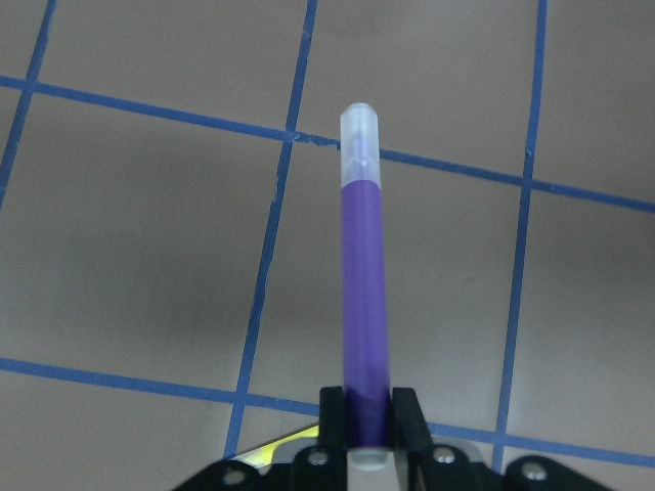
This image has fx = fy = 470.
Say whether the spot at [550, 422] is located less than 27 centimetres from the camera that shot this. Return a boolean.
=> False
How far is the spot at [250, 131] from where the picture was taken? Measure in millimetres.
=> About 450 millimetres
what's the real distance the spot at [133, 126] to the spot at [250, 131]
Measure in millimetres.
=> About 106 millimetres
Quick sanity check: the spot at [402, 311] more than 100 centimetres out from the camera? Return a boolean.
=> False
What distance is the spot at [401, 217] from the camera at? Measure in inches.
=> About 17.9 inches
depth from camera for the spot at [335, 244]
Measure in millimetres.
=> About 444 millimetres
